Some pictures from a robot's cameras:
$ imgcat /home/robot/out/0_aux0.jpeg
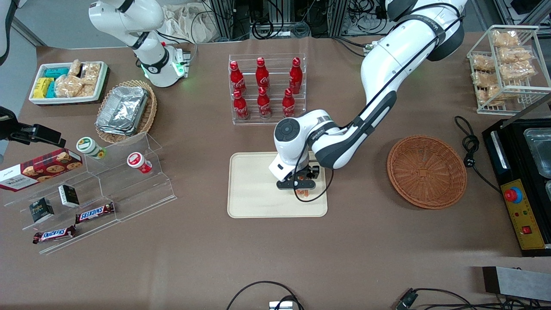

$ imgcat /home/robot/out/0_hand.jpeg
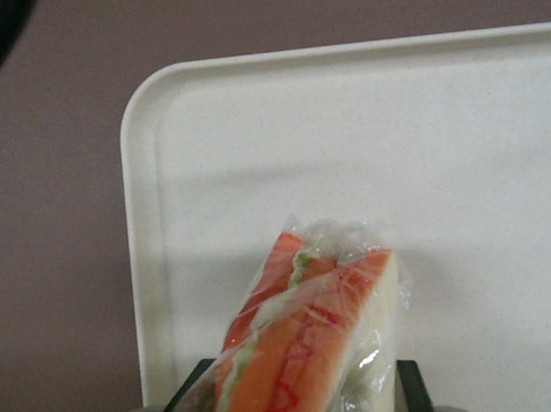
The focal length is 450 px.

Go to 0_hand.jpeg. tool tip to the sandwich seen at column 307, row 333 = 1.1 inches.
